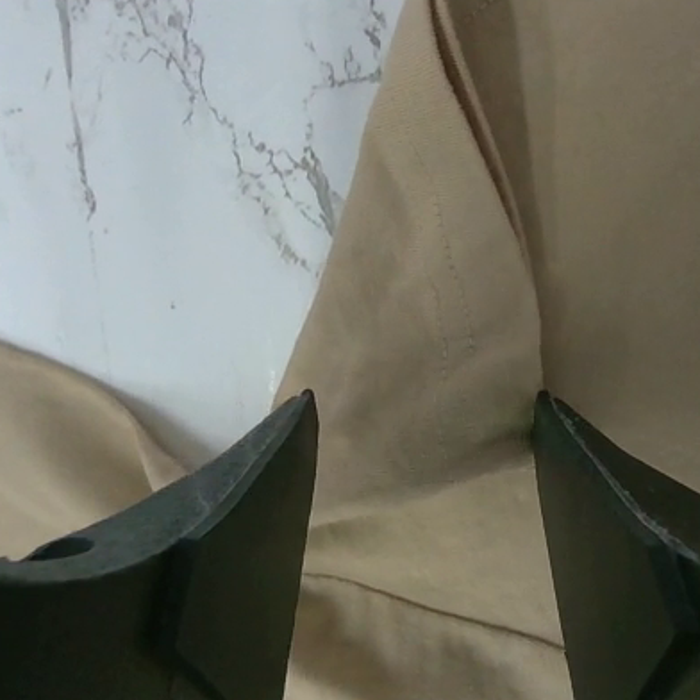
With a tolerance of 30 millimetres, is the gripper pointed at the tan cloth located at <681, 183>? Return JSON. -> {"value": false}
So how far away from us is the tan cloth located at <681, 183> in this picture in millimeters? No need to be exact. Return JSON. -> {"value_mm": 132}
